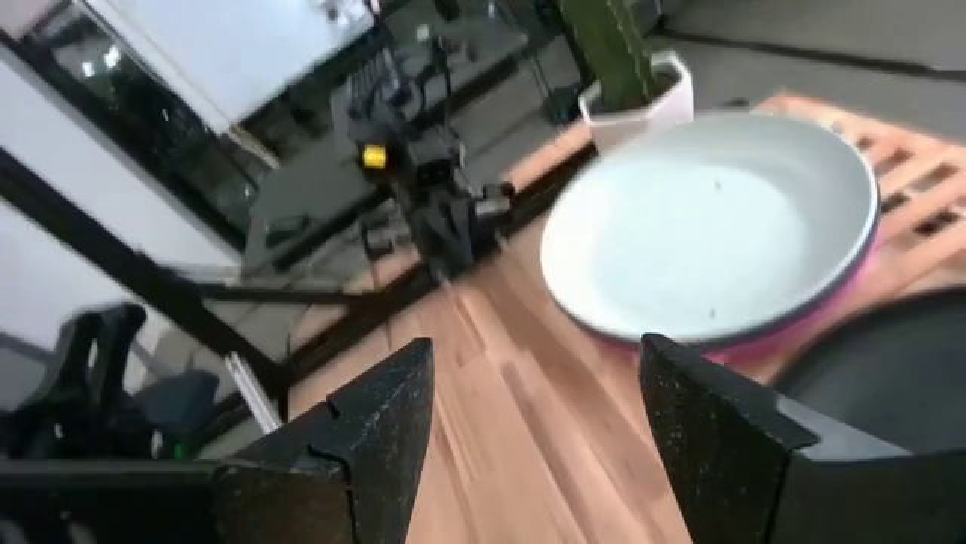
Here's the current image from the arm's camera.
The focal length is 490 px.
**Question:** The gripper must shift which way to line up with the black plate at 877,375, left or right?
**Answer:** right

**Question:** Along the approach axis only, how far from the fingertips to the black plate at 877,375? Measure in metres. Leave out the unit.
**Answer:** 0.090

